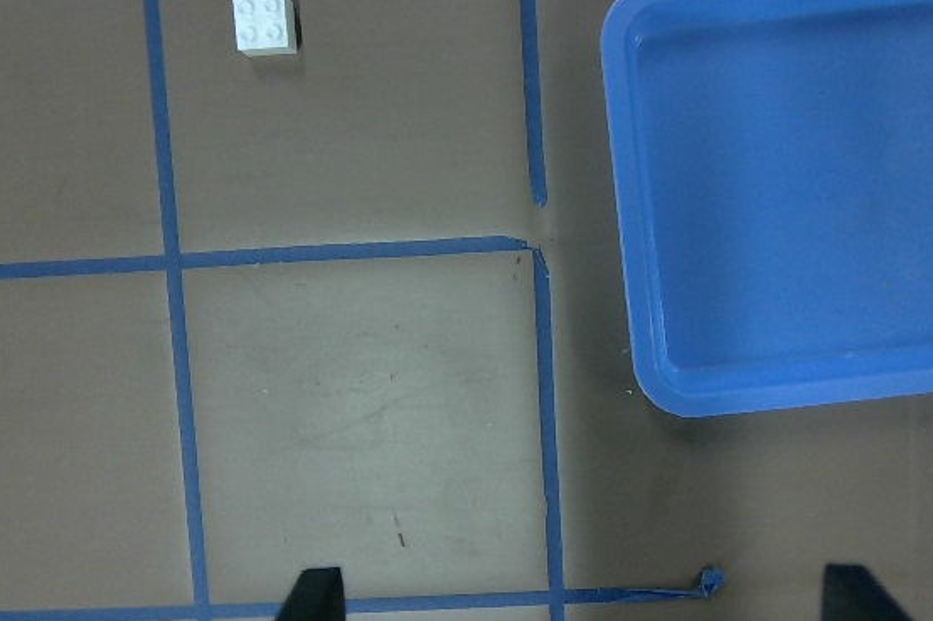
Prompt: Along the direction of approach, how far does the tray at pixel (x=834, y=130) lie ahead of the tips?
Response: 35 cm in the pointing direction.

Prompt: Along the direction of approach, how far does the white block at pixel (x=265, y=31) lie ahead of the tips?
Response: 34 cm in the pointing direction.

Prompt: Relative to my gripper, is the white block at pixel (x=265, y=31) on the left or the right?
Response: It's left for the white block at pixel (x=265, y=31).

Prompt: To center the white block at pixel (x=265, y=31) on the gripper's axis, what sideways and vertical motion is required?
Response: Go 17 cm to the left and 19 cm up.

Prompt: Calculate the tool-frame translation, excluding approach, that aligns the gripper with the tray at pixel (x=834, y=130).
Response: To line the gripper up with the tray at pixel (x=834, y=130) in its own frame, it should move 18 cm to the right and 13 cm up.

